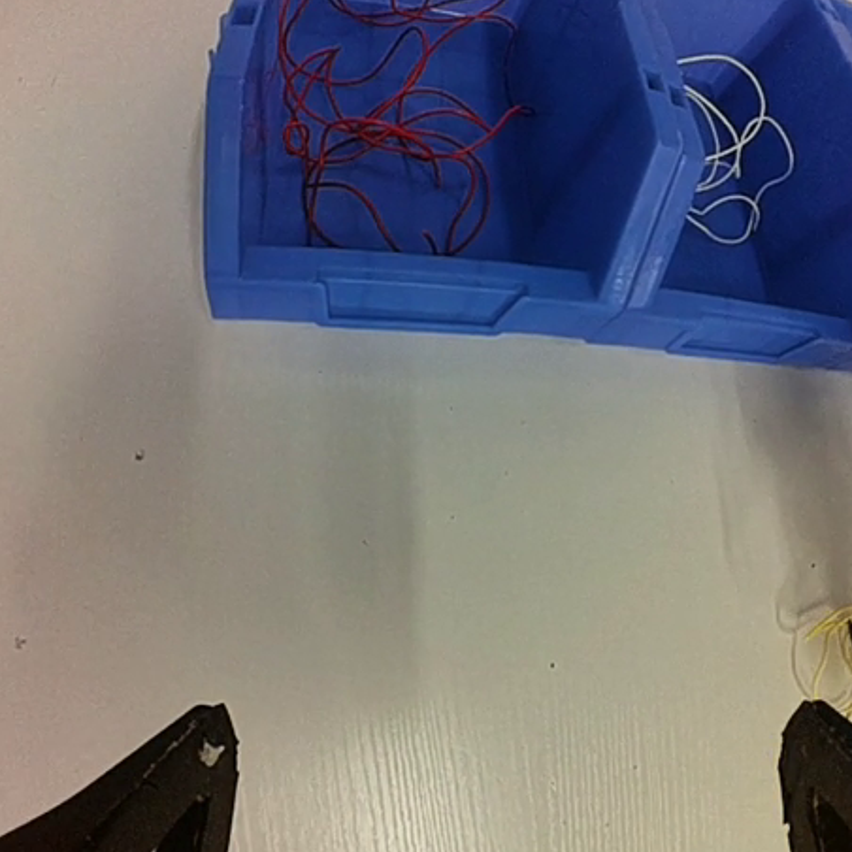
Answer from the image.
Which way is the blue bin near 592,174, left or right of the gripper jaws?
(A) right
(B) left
(A)
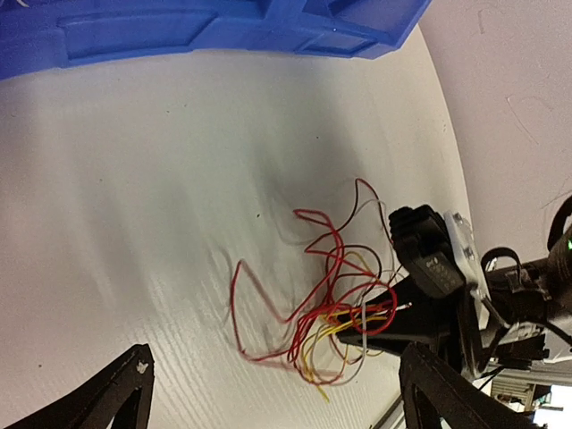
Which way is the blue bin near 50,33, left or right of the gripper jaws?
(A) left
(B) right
(A)
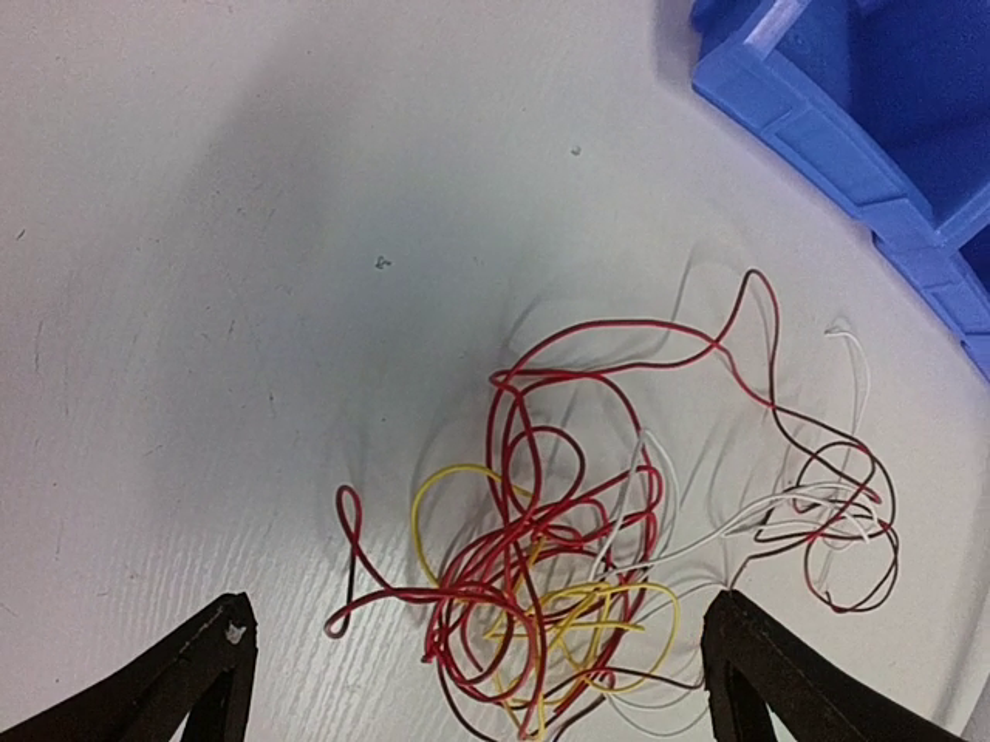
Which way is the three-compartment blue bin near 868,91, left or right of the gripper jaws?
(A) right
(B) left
(A)
